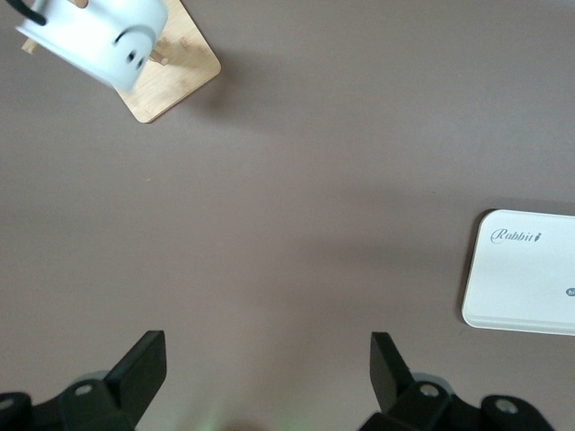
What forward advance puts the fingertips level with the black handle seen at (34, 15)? 11.5 centimeters
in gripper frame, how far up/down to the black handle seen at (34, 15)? 20.6 centimeters up
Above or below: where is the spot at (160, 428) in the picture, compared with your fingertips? below
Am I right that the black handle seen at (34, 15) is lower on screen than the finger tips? no
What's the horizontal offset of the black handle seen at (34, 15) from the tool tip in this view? 18.2 centimeters to the left
